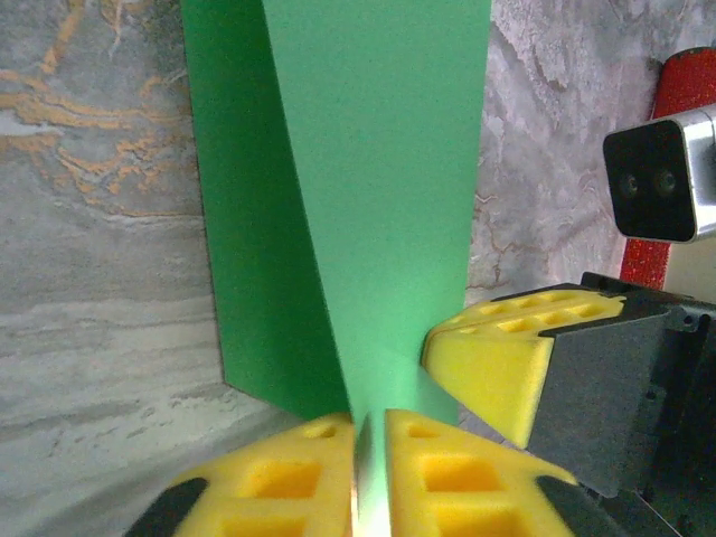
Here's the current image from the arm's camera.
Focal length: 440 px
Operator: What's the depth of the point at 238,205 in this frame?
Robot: Maybe 0.083 m.
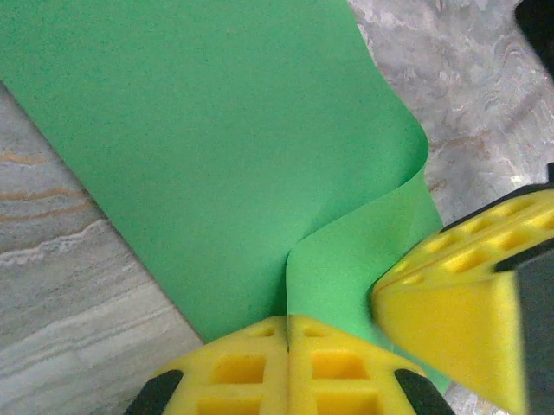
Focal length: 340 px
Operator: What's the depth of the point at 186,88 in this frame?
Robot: Maybe 0.082 m.
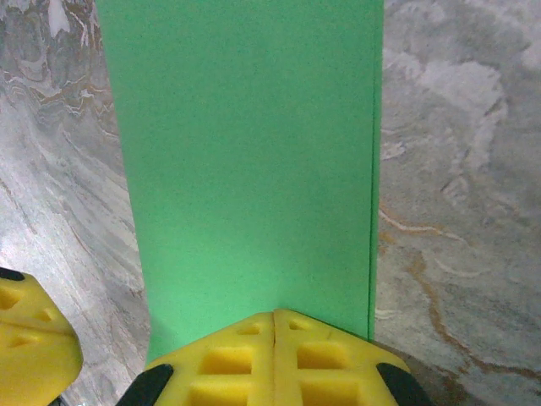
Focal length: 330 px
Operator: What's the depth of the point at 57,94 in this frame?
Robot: Maybe 0.161 m.
